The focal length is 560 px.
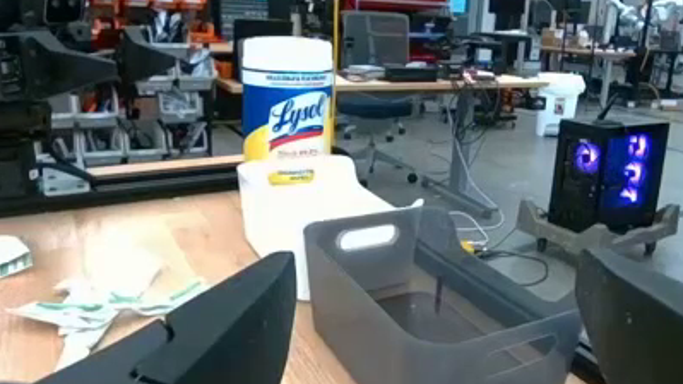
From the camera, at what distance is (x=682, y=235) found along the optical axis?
274.1 cm

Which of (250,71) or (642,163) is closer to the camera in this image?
(250,71)

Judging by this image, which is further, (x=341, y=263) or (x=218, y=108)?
(x=218, y=108)

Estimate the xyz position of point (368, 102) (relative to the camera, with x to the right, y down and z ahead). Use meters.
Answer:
(0.165, -0.526, 3.196)

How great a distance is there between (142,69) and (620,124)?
87.23 inches

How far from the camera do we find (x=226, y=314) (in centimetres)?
7.6

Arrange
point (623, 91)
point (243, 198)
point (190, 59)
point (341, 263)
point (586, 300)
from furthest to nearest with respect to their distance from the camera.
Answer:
point (623, 91) → point (190, 59) → point (243, 198) → point (341, 263) → point (586, 300)

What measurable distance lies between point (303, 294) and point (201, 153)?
6.552 feet

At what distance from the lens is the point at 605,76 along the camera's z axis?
15.105 ft

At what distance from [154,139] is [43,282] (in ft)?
6.45

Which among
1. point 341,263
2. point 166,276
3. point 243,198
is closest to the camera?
point 341,263

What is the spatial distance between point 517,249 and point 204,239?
2.19 meters

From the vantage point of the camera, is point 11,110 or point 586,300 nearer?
point 586,300

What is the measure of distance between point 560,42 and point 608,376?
16.395ft

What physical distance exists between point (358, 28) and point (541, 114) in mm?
1942

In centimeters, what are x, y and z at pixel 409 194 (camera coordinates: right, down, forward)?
(41.2, 1.4, 325.1)

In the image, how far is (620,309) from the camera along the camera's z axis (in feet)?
0.28

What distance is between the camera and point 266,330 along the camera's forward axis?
87 millimetres

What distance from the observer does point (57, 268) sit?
54.9 centimetres

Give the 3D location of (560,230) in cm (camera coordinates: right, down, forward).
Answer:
(100.5, 17.6, 245.1)

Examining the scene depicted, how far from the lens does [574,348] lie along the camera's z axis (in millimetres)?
342

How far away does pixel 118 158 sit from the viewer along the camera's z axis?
2.23 m

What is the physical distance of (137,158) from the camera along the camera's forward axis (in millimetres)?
2269
